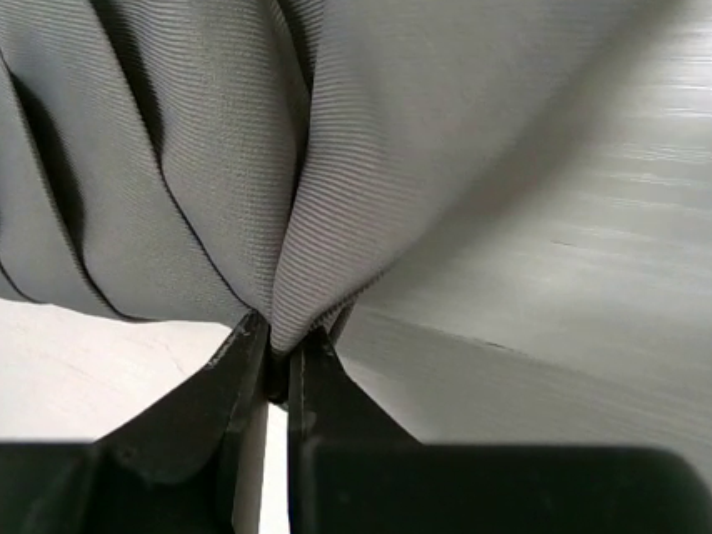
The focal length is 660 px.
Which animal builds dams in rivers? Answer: The beaver
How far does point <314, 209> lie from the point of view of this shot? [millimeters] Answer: 125 millimeters
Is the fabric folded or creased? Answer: Yes, it has several folds.
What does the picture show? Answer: A dark two-fingered gripper is pinching a piece of grey ribbed fabric with several folds, above a pale surface.
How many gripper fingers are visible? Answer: Two
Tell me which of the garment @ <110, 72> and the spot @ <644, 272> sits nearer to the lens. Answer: The spot @ <644, 272>
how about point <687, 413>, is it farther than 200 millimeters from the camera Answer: Nope
